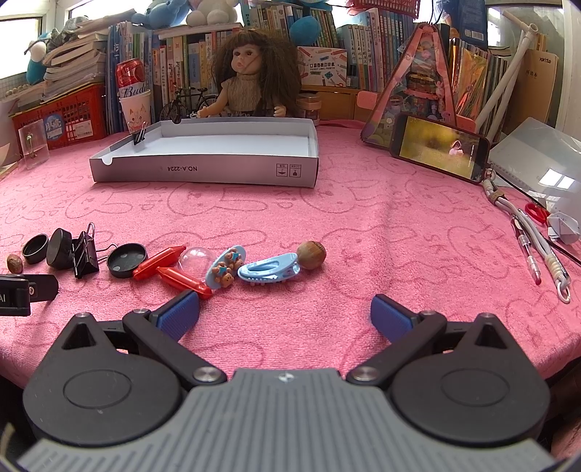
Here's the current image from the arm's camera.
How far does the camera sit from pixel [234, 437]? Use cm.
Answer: 3.7 cm
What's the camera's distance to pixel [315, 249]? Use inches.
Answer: 7.1 in
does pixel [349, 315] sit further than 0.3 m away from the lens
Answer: no
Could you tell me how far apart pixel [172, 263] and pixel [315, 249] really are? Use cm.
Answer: 10.3 cm
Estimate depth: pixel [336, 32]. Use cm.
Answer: 54.5 cm
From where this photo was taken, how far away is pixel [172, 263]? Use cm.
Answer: 18.4 cm
